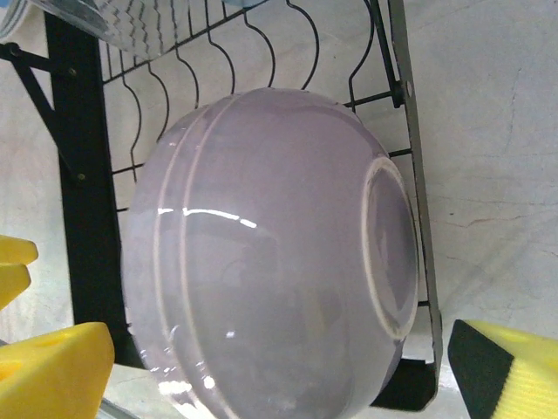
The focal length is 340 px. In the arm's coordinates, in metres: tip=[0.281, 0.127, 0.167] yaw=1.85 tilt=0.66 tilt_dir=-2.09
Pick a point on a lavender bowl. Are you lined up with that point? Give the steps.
Lavender bowl: at (270, 264)
Going straight down, the gripper lands at: (293, 330)
Error right in the picture ≈ -0.006 m
Error up in the picture ≈ 0.019 m
Picture right, in the arm's axes = (cos(yaw), sin(yaw)) = (cos(1.85), sin(1.85)) = (-0.276, 0.961)
Picture up, in the arm's axes = (-sin(yaw), cos(yaw)) = (-0.961, -0.276)
Move = error right × picture right + error up × picture up = -0.006 × (-0.276, 0.961) + 0.019 × (-0.961, -0.276) = (-0.017, -0.011) m
Goal = tip + move = (0.281, 0.127) + (-0.017, -0.011) = (0.264, 0.116) m
Distance to move = √((-0.017)² + (-0.011)²) = 0.02025 m
Lined up (within 0.02 m)? 0.02025 ≥ 0.02, so no
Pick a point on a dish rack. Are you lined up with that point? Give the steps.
Dish rack: at (117, 100)
Going straight down, the gripper lands at: (293, 330)
Error right in the picture ≈ -0.278 m
Error up in the picture ≈ 0.154 m
Picture right, in the arm's axes = (cos(yaw), sin(yaw)) = (cos(1.85), sin(1.85)) = (-0.276, 0.961)
Picture up, in the arm's axes = (-sin(yaw), cos(yaw)) = (-0.961, -0.276)
Move = error right × picture right + error up × picture up = -0.278 × (-0.276, 0.961) + 0.154 × (-0.961, -0.276) = (-0.071, -0.310) m
Goal = tip + move = (0.281, 0.127) + (-0.071, -0.310) = (0.210, -0.183) m
Distance to move = √((-0.071)² + (-0.310)²) = 0.318 m
Lined up (within 0.02 m)? 0.318 ≥ 0.02, so no
